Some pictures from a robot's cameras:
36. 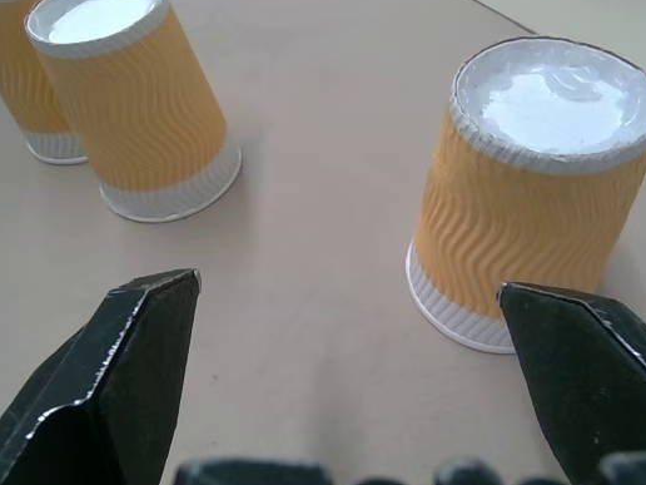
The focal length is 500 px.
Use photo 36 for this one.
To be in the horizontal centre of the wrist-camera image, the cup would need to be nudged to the left.
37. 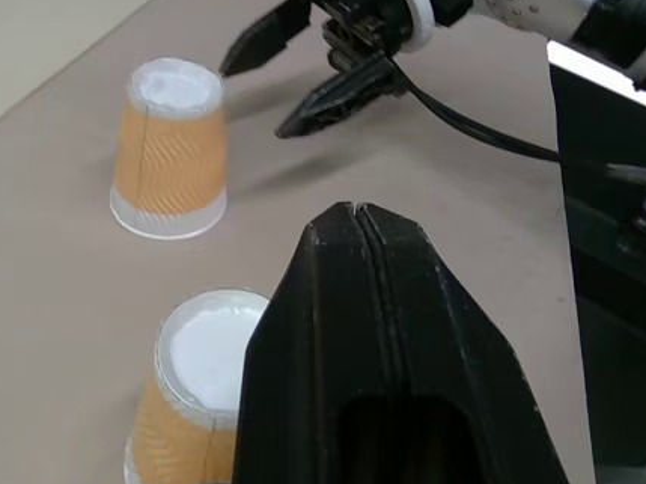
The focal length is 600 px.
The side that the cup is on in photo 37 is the left.
